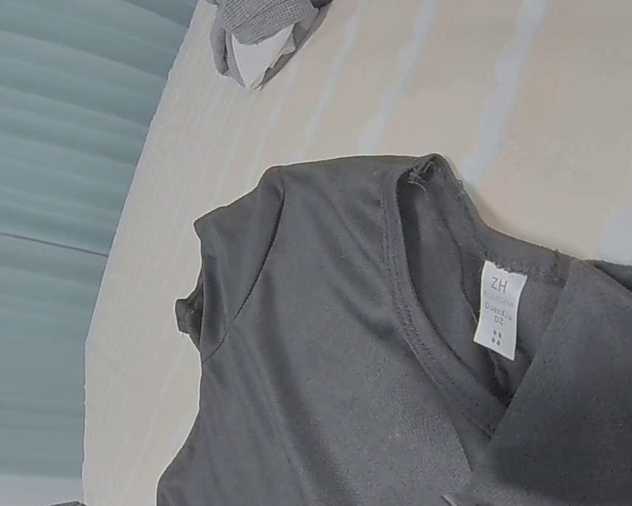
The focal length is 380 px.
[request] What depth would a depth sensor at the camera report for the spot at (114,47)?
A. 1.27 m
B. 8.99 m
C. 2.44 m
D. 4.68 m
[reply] A
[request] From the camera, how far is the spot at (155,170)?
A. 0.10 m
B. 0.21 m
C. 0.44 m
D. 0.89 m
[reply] D
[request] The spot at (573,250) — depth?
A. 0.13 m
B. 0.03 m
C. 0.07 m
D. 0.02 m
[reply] A
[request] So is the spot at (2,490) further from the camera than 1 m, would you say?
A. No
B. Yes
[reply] B
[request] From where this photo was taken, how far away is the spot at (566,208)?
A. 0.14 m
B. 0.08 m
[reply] A
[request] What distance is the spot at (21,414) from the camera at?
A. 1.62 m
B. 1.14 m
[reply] A
